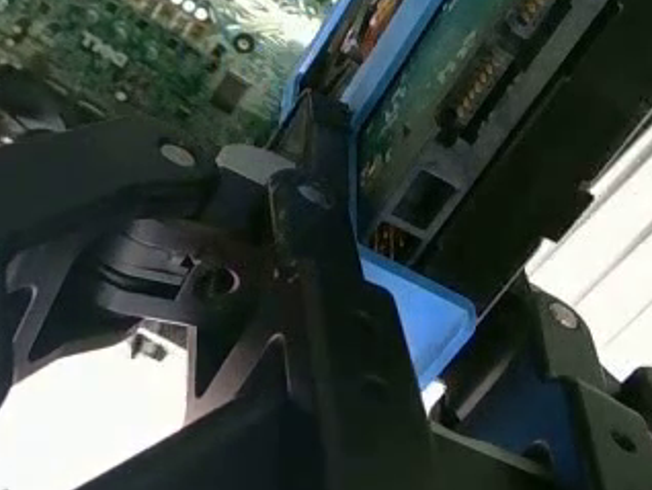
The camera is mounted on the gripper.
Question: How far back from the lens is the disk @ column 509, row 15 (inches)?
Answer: 5 inches

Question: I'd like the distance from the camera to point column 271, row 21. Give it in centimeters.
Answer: 43 centimeters

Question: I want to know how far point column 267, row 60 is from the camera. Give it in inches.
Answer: 18 inches

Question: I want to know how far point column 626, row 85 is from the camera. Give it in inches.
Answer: 5 inches

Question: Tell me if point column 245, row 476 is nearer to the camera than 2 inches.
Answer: no

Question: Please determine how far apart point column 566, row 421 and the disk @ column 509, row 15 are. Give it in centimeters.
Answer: 6 centimeters

